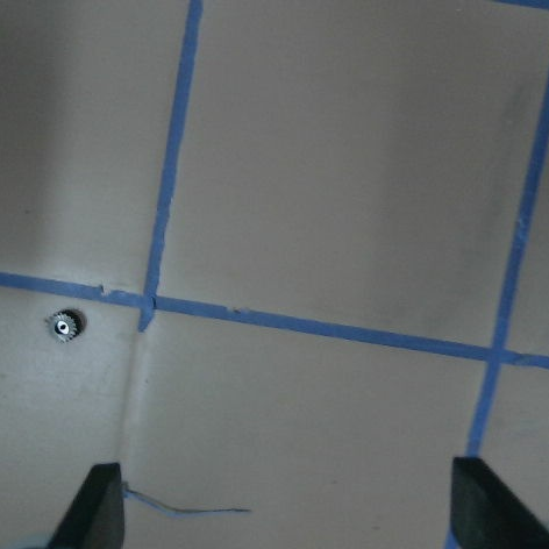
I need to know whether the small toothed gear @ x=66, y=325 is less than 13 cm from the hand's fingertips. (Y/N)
N
